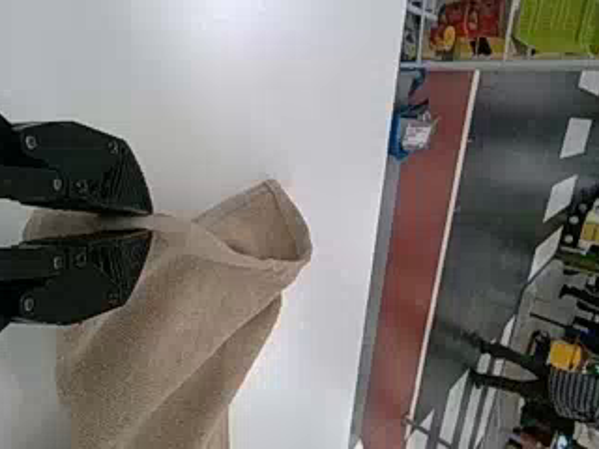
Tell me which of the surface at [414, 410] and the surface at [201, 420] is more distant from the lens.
surface at [414, 410]
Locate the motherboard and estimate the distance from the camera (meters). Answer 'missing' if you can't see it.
missing
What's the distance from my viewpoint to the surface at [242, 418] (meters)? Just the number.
0.441
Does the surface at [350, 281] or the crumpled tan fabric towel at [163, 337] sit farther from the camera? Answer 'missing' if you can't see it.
surface at [350, 281]
